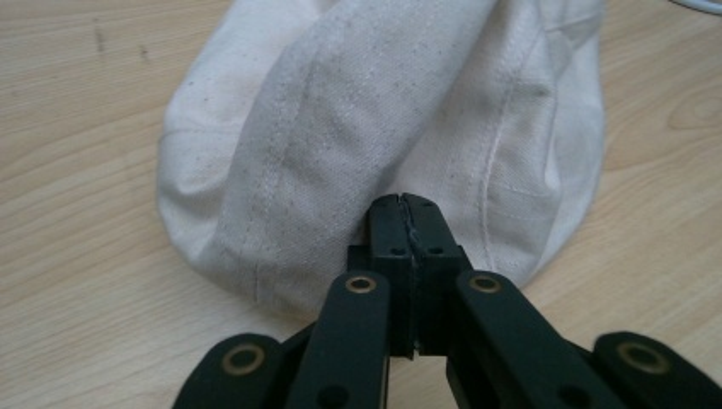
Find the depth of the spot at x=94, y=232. 0.151 metres
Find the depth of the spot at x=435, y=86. 0.092 metres
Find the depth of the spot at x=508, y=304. 0.066 metres
